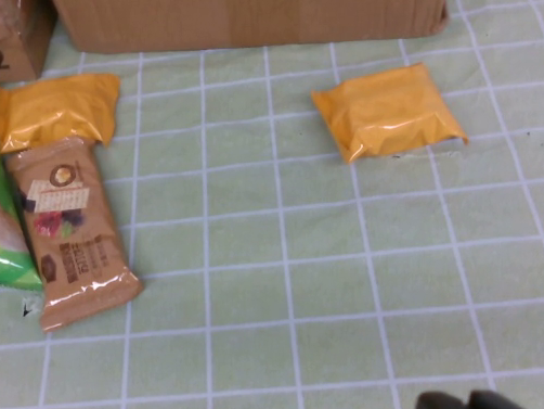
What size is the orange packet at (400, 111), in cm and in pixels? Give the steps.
Actual size ≈ 7.3 cm
Edges: (327, 127), (445, 102)
Size in pixels = sqrt((445 - 327)^2 + (127 - 102)^2) = 121 px
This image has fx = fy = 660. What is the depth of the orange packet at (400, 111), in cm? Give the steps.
Depth = focal length * actual size / size in pixels = 660 * 7.3 / 121 = 39.8 cm
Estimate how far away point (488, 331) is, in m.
0.353
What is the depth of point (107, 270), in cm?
39.0
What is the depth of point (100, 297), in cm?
38.8
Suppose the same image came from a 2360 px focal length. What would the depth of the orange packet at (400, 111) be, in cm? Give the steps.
Depth = focal length * actual size / size in pixels = 2360 * 7.3 / 121 = 142.4 cm
